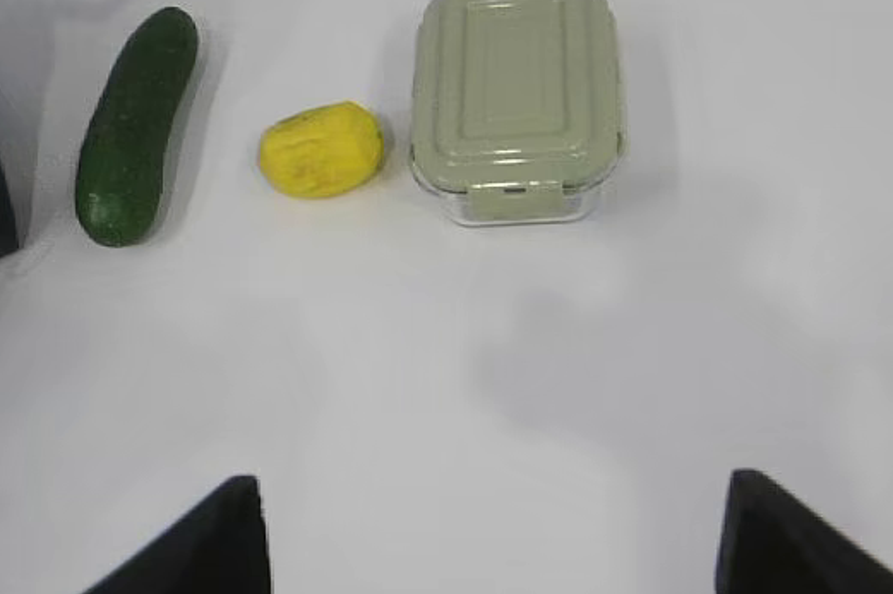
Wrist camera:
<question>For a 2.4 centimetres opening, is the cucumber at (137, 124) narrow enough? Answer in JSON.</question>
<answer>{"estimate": false}</answer>
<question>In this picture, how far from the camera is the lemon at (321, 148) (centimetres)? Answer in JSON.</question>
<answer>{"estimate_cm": 44.9}</answer>
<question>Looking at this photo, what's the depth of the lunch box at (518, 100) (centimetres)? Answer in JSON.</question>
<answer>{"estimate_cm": 42.2}</answer>
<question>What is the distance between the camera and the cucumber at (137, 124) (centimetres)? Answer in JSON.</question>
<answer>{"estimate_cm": 47.6}</answer>
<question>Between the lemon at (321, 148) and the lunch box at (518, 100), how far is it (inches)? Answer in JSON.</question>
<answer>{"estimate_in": 4.3}</answer>
